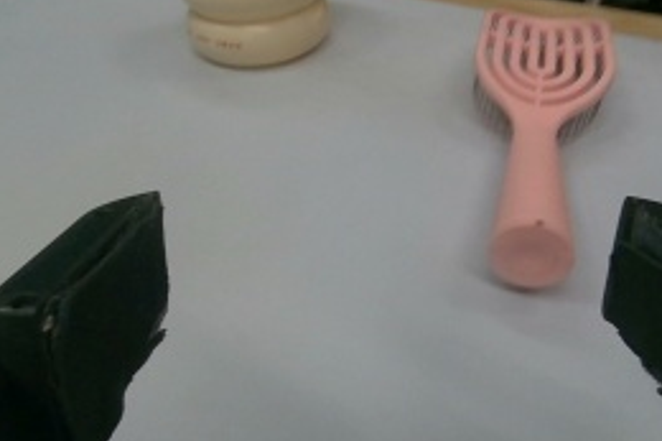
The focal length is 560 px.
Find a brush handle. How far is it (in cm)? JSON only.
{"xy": [530, 248], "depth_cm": 20.1}
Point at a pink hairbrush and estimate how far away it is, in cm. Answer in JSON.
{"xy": [546, 59], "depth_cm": 30.5}
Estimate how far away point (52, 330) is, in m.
0.062
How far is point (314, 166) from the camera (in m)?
0.289
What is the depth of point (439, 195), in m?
0.267
